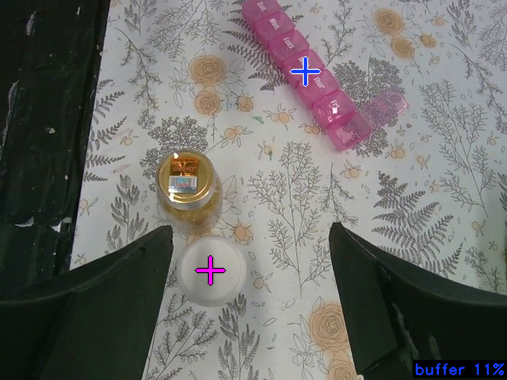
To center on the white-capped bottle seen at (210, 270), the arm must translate left.
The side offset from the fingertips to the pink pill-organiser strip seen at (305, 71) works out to 54 mm to the right.
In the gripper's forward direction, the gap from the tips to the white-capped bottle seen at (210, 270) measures 8 mm.
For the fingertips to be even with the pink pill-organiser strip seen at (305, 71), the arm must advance 226 mm.
